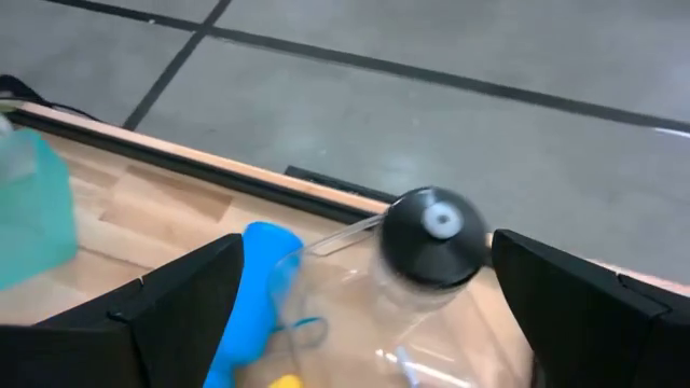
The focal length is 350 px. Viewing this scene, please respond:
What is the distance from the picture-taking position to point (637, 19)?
1.82 metres

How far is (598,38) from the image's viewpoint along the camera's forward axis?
5.822ft

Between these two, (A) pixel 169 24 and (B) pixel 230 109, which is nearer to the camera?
(B) pixel 230 109

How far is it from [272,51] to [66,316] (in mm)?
1948

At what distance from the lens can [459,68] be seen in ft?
5.61

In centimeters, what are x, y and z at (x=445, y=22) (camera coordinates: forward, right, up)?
(187.3, 54.6, 91.6)

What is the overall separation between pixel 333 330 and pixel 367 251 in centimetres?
10.0

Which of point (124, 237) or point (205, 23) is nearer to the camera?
point (124, 237)

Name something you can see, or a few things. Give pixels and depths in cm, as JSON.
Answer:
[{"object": "black lid", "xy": [433, 229], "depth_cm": 24.9}]

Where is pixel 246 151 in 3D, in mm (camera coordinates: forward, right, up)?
(1535, -429, 180)

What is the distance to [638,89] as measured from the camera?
1.60 m

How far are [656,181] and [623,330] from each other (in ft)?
5.79

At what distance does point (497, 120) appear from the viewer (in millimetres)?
1552

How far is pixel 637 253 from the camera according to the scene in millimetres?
1242

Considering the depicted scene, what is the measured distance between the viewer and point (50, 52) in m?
1.89

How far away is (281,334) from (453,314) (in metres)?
0.20

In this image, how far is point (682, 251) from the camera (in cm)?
123.7

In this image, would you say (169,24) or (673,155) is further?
(169,24)
